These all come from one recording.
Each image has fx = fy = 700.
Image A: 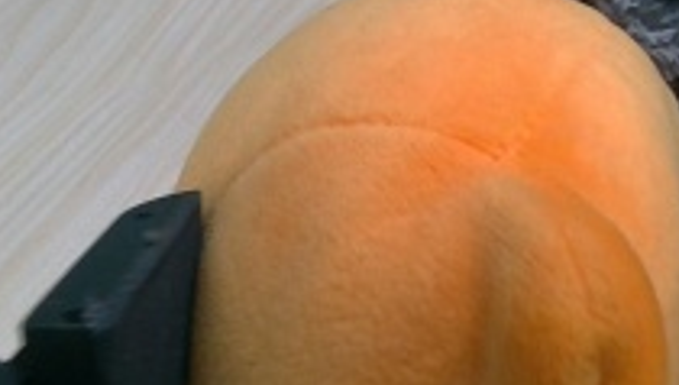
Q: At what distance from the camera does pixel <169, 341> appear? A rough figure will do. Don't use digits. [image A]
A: Three inches
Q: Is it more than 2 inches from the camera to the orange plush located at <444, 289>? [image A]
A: Yes
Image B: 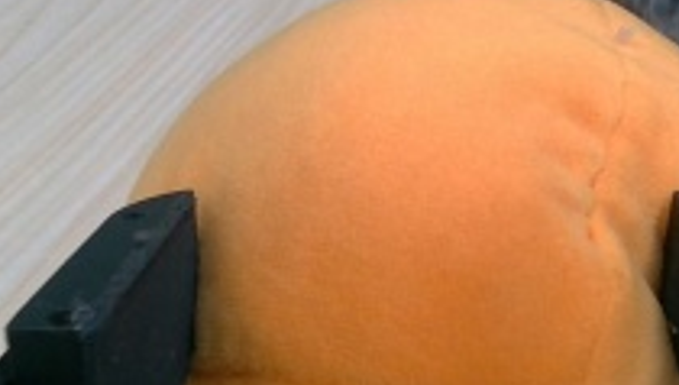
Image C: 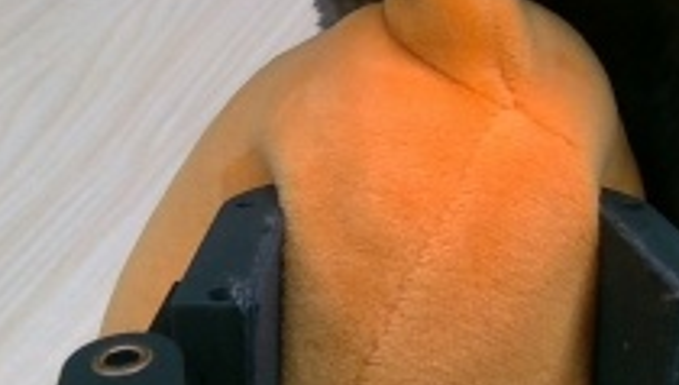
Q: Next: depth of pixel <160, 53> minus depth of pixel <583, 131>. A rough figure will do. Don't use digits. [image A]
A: Eight inches
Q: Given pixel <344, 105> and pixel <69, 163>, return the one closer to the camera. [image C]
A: Pixel <344, 105>
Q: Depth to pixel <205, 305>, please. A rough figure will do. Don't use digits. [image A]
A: Three inches
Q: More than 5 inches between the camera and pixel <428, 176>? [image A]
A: No
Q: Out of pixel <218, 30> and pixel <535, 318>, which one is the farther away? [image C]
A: Pixel <218, 30>
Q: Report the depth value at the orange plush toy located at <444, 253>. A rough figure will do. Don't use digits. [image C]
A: Three inches
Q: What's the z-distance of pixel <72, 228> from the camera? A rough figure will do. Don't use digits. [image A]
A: Nine inches
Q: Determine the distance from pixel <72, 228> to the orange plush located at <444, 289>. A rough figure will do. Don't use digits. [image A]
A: Seven inches
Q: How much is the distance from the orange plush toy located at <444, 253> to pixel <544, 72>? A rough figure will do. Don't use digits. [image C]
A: One inch
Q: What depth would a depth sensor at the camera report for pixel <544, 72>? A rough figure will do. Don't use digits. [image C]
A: Three inches
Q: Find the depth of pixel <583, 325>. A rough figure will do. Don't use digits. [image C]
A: Three inches
